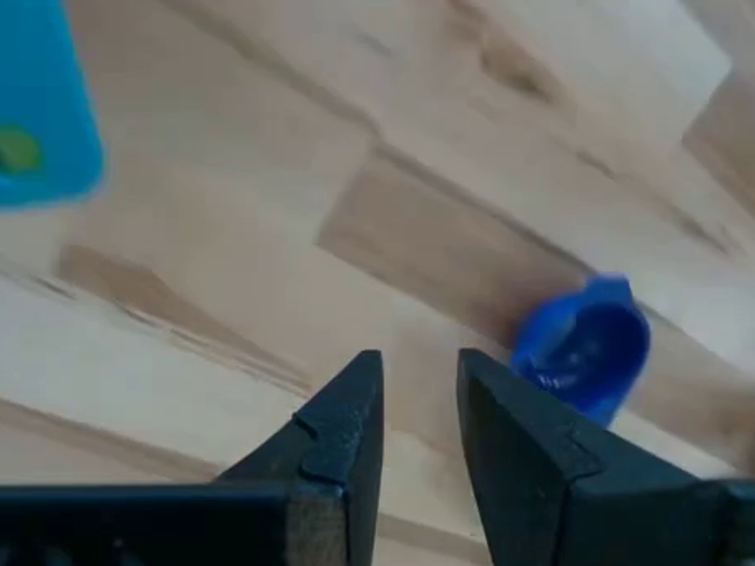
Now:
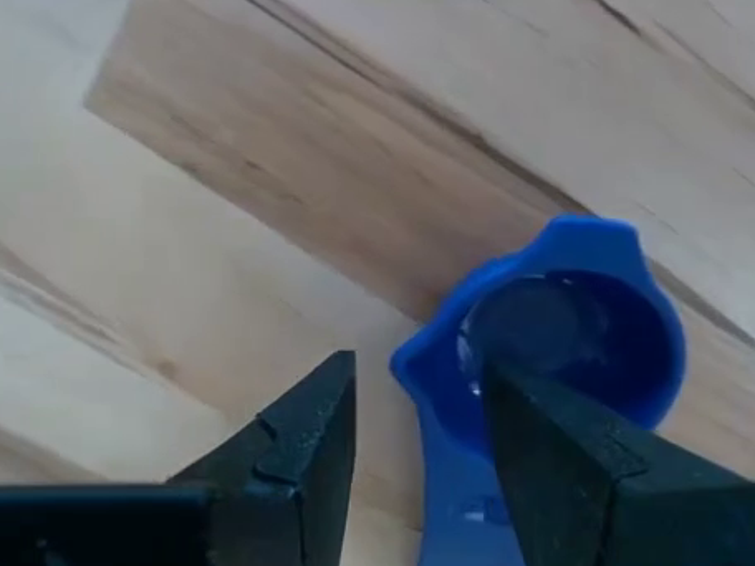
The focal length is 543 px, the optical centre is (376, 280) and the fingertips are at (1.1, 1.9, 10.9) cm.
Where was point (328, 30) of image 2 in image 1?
[454, 185]
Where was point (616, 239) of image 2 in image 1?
[620, 285]
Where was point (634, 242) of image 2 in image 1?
[628, 285]
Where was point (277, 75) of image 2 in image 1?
[426, 212]
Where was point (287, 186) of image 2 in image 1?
[431, 276]
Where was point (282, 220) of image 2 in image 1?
[428, 297]
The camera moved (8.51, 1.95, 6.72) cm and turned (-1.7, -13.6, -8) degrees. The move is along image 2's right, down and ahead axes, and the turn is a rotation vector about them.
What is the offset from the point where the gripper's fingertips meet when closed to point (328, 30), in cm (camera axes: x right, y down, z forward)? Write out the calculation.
Same point in image 1: (454, 185)
Lens distortion: small
Without the rotation = (454, 185) rotated by (1.7, 13.6, 8) degrees = (608, 183)
Parallax in x = 608 − 328 = 280 px
Pixels from centre = 608 − 376 = 232 px
Depth = (focal length × move right − pixels from centre × move ahead) ÷ parallax = (543 × 8.51 − 232 × 6.72) ÷ 280 = (4620.93 − 1559.04) ÷ 280 = 3061.89 ÷ 280 = 10.9 cm
Right of the camera = (x − centre x) × depth ÷ focal length = (328 − 376) × 10.9 ÷ 543 = -1.0 cm
Down from the camera = (y − centre y) × depth ÷ focal length = (30 − 280) × 10.9 ÷ 543 = -5.0 cm
Offset = (right, down, depth) − fingertips = (-1.0, -5.0, 10.9) − (1.1, 1.9, 10.9) = (-2.1, -6.9, 0.0) cm
If I closed now, would that point be between the fingertips? no
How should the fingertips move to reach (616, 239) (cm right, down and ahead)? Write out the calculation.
Same point in image 1: (620, 285)
Lens distortion: small
Without the rotation = (620, 285) rotated by (1.7, 13.6, 8) degrees = (794, 317)
Parallax in x = 794 − 616 = 178 px
Pixels from centre = 794 − 376 = 418 px
Depth = (focal length × move right − pixels from centre × move ahead) ÷ parallax = (543 × 8.51 − 418 × 6.72) ÷ 178 = (4620.93 − 2808.96) ÷ 178 = 1811.97 ÷ 178 = 10.2 cm
Right of the camera = (x − centre x) × depth ÷ focal length = (616 − 376) × 10.2 ÷ 543 = 4.5 cm
Down from the camera = (y − centre y) × depth ÷ focal length = (239 − 280) × 10.2 ÷ 543 = -0.8 cm
Offset = (right, down, depth) − fingertips = (4.5, -0.8, 10.2) − (1.1, 1.9, 10.9) = (3.4, -2.7, -0.7) cm
If I closed now, would that point be between the fingertips? no
